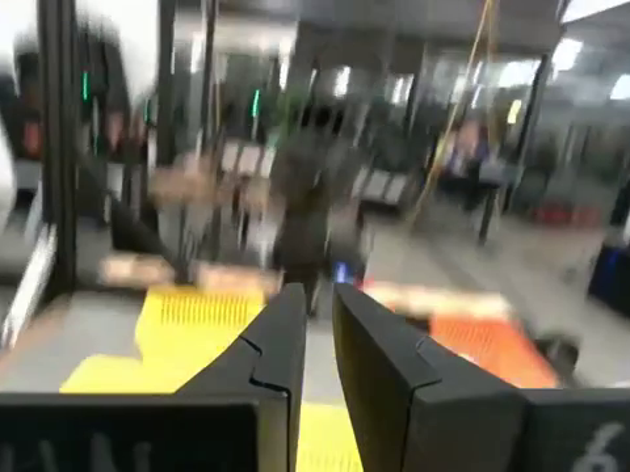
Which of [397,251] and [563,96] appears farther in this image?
[563,96]

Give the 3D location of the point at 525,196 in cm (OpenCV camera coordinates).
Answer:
(205.6, -39.4, 430.1)

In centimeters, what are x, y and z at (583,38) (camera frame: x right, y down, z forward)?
(236.8, -174.9, 388.5)

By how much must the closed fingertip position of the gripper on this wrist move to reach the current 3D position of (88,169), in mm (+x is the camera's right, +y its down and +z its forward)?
(-308, -107, 443)

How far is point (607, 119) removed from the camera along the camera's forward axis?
4.119m

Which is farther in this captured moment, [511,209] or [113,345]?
[511,209]

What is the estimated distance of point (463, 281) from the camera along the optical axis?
314.0 cm

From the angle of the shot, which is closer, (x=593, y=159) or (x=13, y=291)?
(x=13, y=291)

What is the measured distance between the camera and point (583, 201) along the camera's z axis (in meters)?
4.327

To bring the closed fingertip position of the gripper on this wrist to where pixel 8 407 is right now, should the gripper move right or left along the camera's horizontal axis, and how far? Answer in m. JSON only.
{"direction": "left", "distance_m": 0.028}

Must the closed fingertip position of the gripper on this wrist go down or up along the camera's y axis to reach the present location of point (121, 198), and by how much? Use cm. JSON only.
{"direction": "up", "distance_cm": 7.0}

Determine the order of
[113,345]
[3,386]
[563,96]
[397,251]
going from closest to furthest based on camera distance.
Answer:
[3,386] → [113,345] → [397,251] → [563,96]

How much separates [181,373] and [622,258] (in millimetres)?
3413

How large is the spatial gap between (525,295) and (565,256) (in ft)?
4.193

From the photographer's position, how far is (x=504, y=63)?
3.786m

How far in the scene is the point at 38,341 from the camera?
0.500 m

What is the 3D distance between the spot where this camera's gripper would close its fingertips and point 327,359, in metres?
0.469

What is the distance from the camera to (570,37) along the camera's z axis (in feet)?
12.676

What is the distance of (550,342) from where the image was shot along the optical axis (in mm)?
648

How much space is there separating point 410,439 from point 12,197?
2.147 meters

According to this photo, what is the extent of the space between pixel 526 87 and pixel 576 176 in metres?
1.047

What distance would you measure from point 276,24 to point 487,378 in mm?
3229

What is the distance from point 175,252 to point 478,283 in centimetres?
287.2

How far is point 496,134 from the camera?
398.5 centimetres

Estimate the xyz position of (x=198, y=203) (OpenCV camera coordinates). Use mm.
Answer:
(-427, -118, 1540)

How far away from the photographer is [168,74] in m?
2.606

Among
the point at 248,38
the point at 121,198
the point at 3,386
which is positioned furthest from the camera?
the point at 248,38
